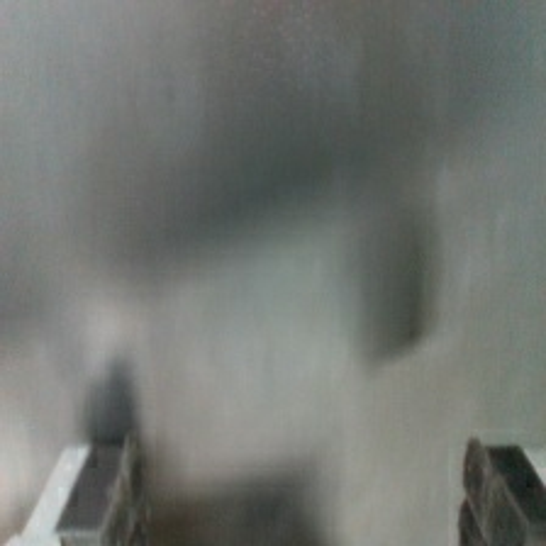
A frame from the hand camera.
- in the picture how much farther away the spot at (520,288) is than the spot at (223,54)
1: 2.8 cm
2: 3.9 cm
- 1
